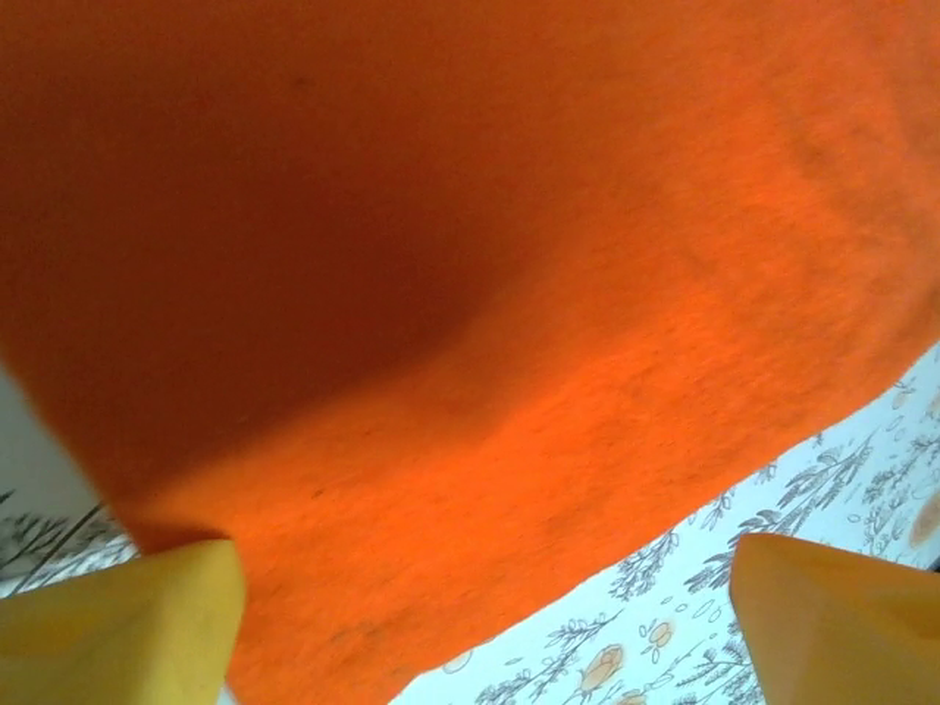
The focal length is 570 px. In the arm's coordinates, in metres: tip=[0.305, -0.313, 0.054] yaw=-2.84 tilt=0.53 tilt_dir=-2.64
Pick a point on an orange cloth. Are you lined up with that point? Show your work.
Orange cloth: pixel (422, 297)
Spot straight below the gripper: (427, 495)
Gap right in the image ~ 0.001 m
Gap up in the image ~ 0.041 m
Image right, in the arm's axes = (cos(yaw), sin(yaw)) = (cos(-2.84), sin(-2.84)) = (-0.955, -0.297)
Image up, in the arm's axes = (-sin(yaw), cos(yaw)) = (0.297, -0.955)
Move = gap right * image right + gap up * image up = 0.001 * (-0.955, -0.297) + 0.041 * (0.297, -0.955) = (0.011, -0.039) m
New position = tip + move = (0.305, -0.313) + (0.011, -0.039) = (0.316, -0.352) m
Distance to move = sqrt(0.011**2 + (-0.039)**2) = 0.041 m
Lined up (within 0.02 m)? 0.041 >= 0.02, so no
